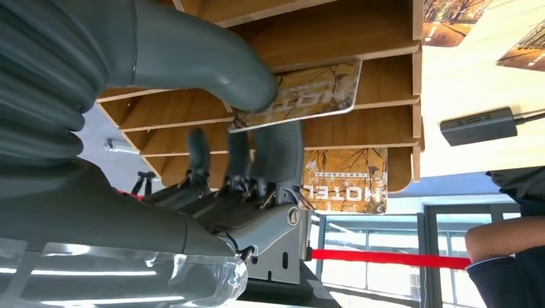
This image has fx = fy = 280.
In terms of distance to the camera, between the surface at (282, 45) and the surface at (415, 178) the larger belongs to the surface at (415, 178).
The straight-line distance between the surface at (282, 45) and the surface at (358, 160) is 7.6 cm.
Looking through the camera, the surface at (382, 198) is about 15.2 cm away.
The real-world distance between the surface at (382, 198) and the surface at (389, 94) is approximately 6.1 cm.
In this image, the depth of the surface at (389, 94) is roughly 11.9 cm.
Seen from the camera, the surface at (360, 205) lies at a depth of 15.6 cm.
In the comparison between the surface at (358, 160) and the surface at (538, 188), the closer to the camera is the surface at (358, 160).
